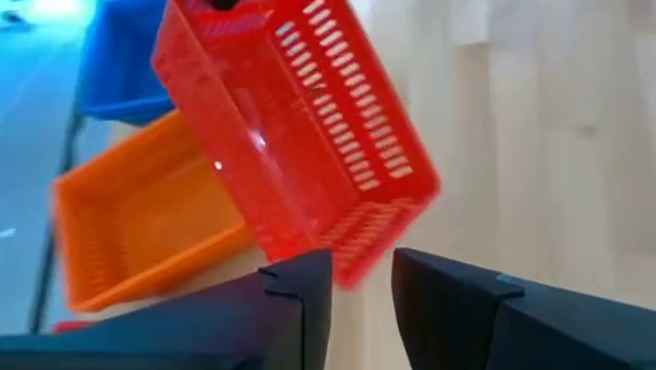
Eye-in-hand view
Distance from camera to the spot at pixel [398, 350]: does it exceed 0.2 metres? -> yes
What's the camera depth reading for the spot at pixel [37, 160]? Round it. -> 2.20 metres
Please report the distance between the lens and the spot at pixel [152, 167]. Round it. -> 0.37 metres
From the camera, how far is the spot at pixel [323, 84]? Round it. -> 0.28 metres
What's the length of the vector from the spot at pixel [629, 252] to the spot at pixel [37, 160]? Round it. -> 2.52 metres
